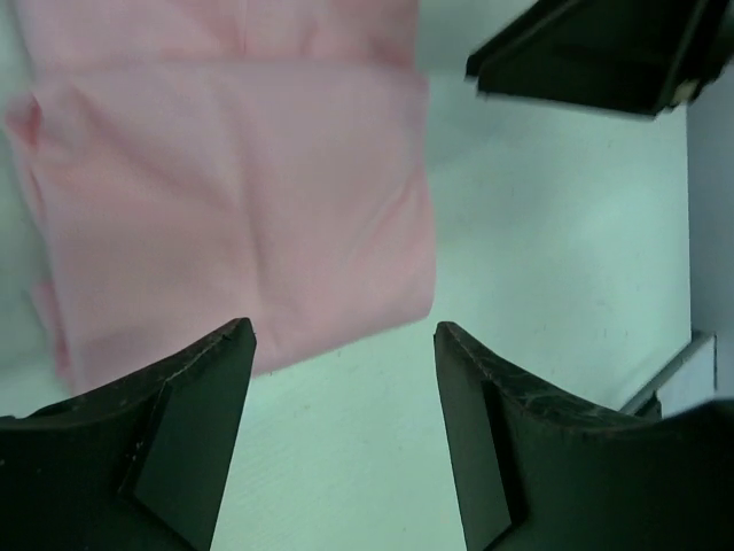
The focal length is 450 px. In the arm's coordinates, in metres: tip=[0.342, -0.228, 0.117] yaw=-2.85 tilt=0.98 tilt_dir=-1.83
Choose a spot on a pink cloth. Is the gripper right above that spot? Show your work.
Pink cloth: pixel (208, 192)
Going straight down, the gripper lands at: (224, 296)
Error right in the image ≈ -0.007 m
Error up in the image ≈ 0.052 m
Image right, in the arm's axes = (cos(yaw), sin(yaw)) = (cos(-2.85), sin(-2.85)) = (-0.958, -0.287)
Image up, in the arm's axes = (-sin(yaw), cos(yaw)) = (0.287, -0.958)
Move = error right * image right + error up * image up = -0.007 * (-0.958, -0.287) + 0.052 * (0.287, -0.958) = (0.022, -0.048) m
New position = tip + move = (0.342, -0.228) + (0.022, -0.048) = (0.364, -0.276) m
Length of the move = sqrt(0.022^2 + (-0.048)^2) = 0.053 m
Lined up (within 0.02 m)? 0.053 >= 0.02, so no
